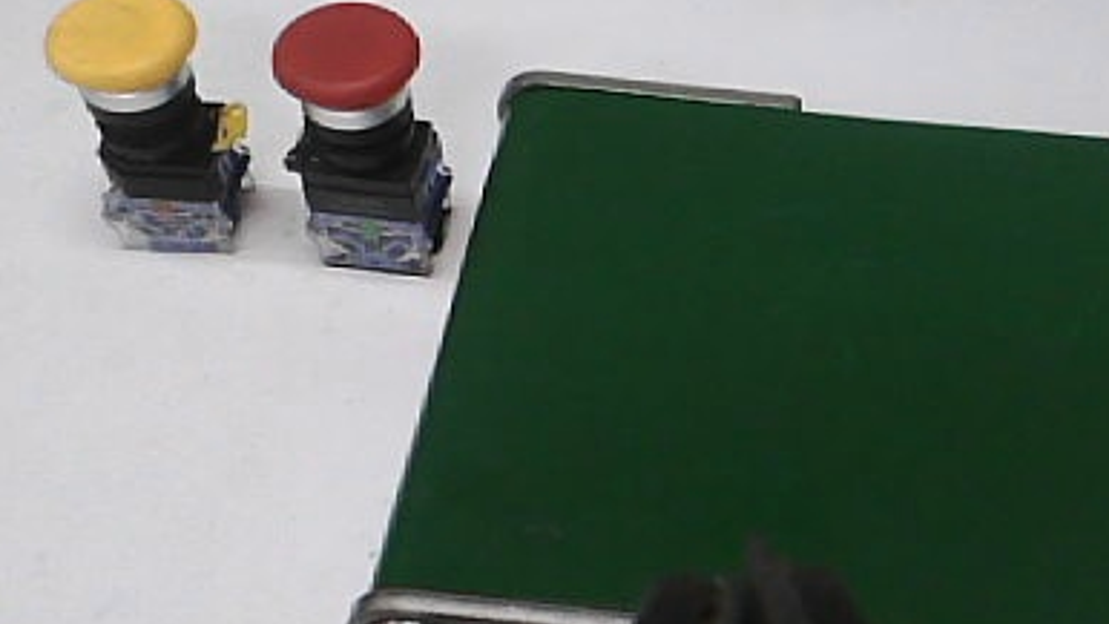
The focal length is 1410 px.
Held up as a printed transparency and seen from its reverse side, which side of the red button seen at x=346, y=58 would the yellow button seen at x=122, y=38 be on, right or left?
right
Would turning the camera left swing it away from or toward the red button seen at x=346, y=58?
toward
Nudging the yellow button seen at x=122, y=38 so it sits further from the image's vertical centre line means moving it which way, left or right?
left
